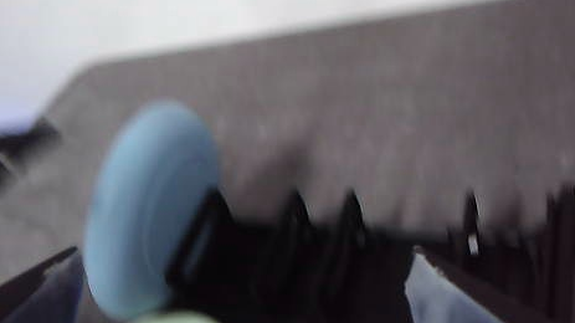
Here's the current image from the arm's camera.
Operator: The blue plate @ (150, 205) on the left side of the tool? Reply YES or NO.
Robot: YES
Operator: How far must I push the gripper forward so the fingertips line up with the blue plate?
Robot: 11.4 inches
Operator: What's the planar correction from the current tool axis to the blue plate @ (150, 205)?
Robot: left: 3.0 inches; down: 5.1 inches
